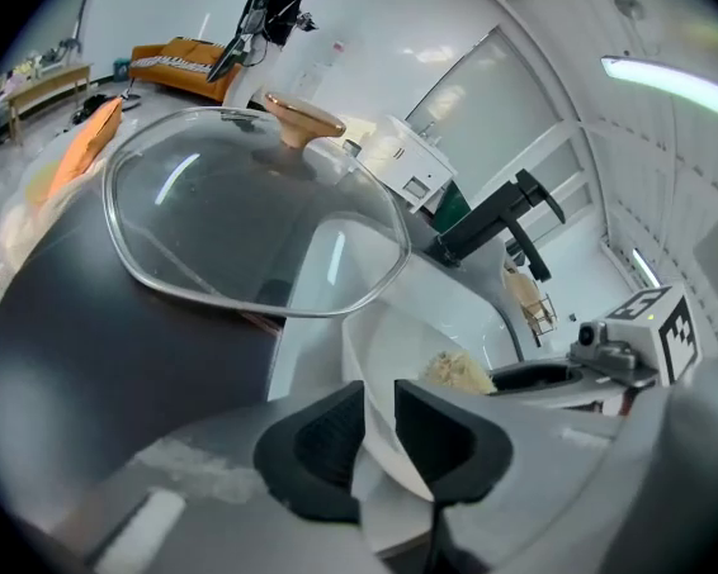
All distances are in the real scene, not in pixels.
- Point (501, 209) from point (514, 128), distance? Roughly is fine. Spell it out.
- Two hundred eighty-six centimetres.
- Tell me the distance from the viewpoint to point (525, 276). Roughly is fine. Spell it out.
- Two hundred eighteen centimetres.
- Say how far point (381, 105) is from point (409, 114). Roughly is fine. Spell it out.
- Thirty-three centimetres.
